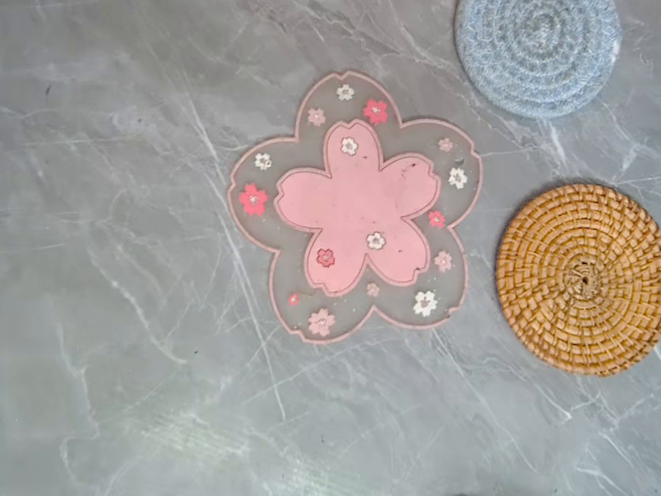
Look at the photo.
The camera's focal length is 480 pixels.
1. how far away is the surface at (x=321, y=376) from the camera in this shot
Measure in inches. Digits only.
11.2
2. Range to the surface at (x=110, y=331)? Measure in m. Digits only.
0.279
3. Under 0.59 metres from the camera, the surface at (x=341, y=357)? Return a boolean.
true
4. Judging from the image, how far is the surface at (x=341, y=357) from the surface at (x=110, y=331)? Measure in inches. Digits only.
5.3
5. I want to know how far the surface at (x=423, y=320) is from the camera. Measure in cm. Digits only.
29.1
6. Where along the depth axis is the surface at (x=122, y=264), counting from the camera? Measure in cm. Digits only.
28.3
